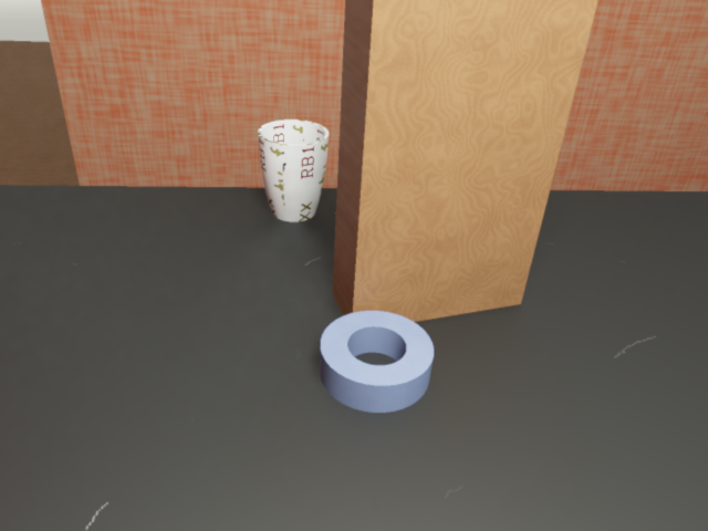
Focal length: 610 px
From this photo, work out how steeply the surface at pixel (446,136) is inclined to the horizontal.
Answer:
90 deg
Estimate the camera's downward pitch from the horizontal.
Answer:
33 deg
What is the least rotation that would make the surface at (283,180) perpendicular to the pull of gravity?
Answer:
84 deg
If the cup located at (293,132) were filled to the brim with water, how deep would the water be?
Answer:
6.2 cm
